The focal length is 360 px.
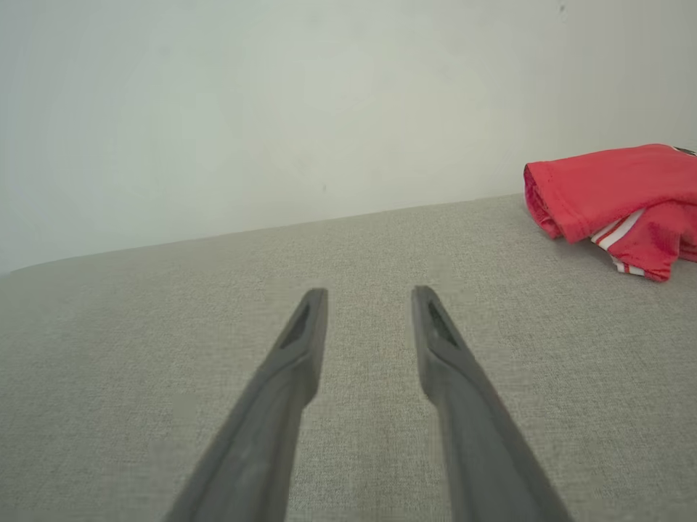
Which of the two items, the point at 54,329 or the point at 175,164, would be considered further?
the point at 175,164

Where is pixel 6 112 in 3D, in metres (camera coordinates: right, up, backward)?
(-0.575, 0.250, -0.645)

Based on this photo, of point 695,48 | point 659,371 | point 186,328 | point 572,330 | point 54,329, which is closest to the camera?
point 659,371

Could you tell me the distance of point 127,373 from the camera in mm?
276

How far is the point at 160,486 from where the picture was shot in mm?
195

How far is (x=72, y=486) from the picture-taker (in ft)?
0.680

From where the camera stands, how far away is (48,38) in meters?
0.584

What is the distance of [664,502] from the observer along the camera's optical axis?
0.133 meters

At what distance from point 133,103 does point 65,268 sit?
284mm

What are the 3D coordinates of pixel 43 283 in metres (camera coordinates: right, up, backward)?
(-0.389, -0.029, -0.480)

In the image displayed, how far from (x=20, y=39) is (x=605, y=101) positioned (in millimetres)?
904

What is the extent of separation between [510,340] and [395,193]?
0.439 metres

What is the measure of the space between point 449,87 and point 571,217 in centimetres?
35.1

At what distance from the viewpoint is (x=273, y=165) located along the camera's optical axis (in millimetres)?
633

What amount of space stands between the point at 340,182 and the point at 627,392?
528mm

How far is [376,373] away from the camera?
8.82 inches

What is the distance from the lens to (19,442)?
0.799ft

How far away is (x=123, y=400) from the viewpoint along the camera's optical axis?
254 mm

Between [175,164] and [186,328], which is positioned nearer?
[186,328]

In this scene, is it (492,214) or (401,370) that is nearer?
(401,370)

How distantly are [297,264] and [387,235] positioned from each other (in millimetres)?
103

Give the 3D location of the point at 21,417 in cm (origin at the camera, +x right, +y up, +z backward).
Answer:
(-23.8, -11.3, -26.3)

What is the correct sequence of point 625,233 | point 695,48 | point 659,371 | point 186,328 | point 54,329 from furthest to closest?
1. point 695,48
2. point 54,329
3. point 186,328
4. point 625,233
5. point 659,371
